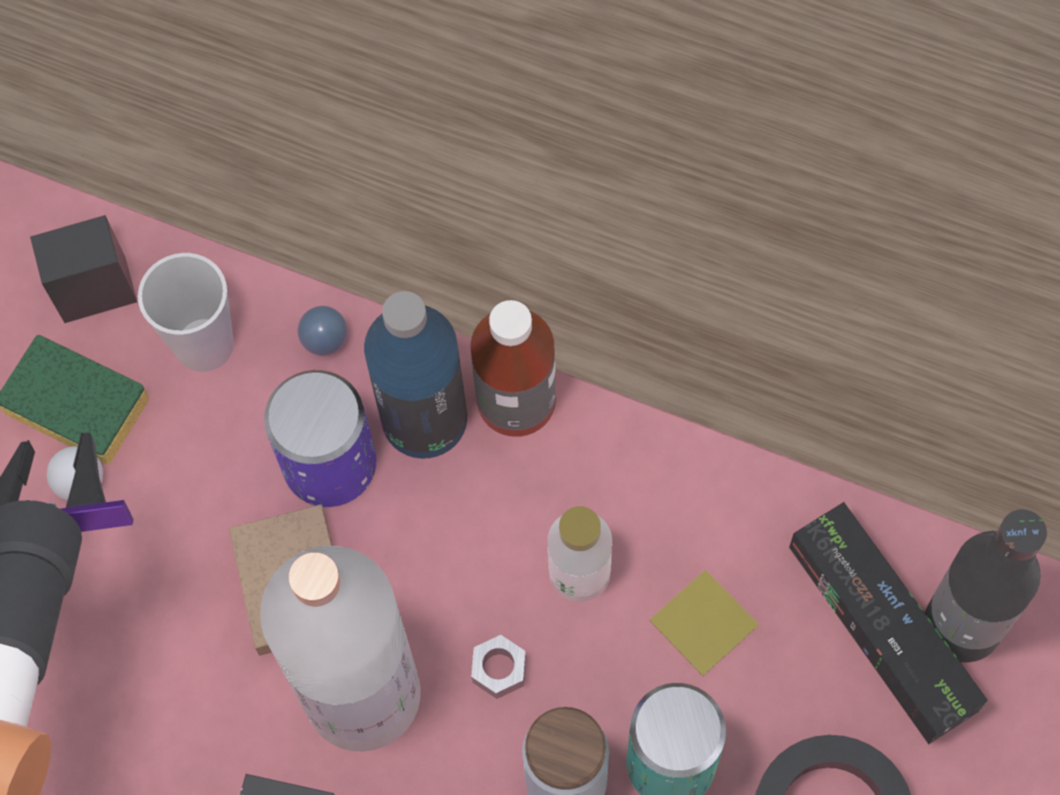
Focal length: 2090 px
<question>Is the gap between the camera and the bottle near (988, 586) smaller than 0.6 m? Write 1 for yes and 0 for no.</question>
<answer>0</answer>
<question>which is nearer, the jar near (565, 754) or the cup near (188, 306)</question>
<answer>jar</answer>
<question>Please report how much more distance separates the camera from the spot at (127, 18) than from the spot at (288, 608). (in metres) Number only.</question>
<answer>1.45</answer>
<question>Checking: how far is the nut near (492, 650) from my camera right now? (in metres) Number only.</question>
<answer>1.57</answer>
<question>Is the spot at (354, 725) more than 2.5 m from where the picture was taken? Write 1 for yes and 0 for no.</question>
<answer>0</answer>
